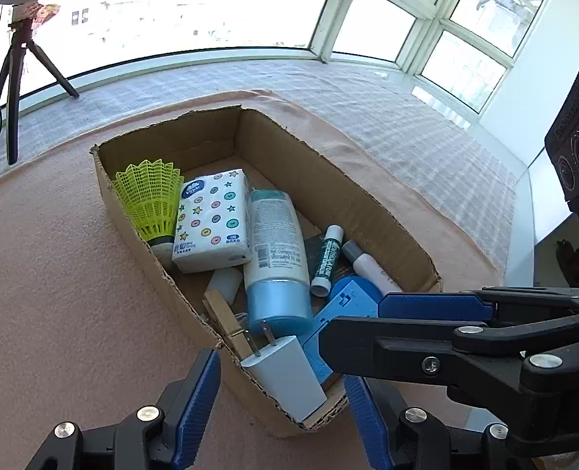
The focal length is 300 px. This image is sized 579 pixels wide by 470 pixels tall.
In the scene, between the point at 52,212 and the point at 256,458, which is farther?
the point at 52,212

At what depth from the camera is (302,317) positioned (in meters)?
0.181

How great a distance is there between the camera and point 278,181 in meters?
0.308

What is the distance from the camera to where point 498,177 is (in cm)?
68.7

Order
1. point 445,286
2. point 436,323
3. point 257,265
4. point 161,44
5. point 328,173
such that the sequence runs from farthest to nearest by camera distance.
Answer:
point 161,44 → point 445,286 → point 328,173 → point 257,265 → point 436,323

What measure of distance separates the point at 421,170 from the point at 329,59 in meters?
0.617

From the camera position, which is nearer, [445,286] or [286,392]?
[286,392]

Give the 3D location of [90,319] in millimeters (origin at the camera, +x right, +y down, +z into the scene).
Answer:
(-145, 56, 175)

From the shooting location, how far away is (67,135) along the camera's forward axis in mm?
310

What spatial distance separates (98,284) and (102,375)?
7.3 cm

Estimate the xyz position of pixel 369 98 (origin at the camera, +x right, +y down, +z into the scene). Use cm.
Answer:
(20.3, -35.6, 69.0)

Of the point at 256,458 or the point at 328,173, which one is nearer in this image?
the point at 256,458

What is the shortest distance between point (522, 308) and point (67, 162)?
417 mm

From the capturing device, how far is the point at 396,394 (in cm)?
8.1

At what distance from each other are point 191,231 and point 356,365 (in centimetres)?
15.3

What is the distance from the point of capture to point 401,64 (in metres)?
1.265

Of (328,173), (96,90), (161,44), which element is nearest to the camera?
(328,173)

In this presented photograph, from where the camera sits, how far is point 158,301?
0.202 m

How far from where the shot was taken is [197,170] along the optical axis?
302 mm

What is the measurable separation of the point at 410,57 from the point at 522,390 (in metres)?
1.618

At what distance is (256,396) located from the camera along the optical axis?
0.434ft

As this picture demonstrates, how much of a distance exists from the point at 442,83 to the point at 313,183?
1.462 m

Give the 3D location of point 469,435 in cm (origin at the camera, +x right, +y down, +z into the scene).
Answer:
(5.3, 5.5, 5.9)
